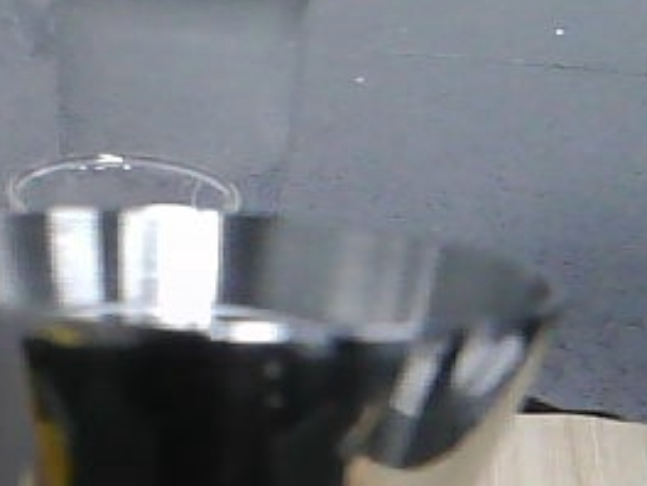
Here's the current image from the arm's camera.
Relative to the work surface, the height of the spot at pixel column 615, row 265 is 0 mm.
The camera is 170 mm above the work surface.
